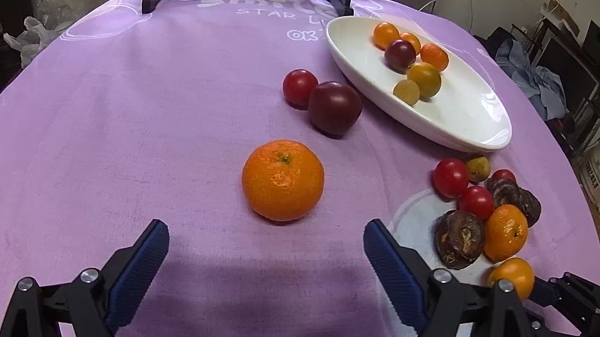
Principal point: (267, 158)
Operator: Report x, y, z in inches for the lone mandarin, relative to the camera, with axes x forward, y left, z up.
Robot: (5.0, -0.3, -0.5)
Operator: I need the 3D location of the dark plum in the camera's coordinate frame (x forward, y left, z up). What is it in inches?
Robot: (7.0, -2.0, 1.3)
